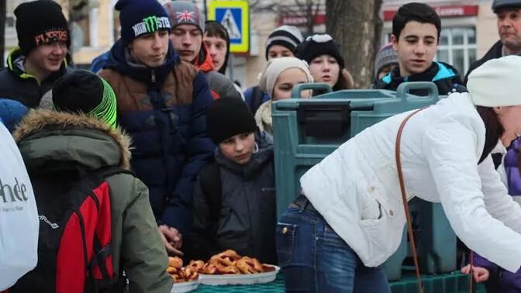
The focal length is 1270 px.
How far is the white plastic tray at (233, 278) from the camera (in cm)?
578.9
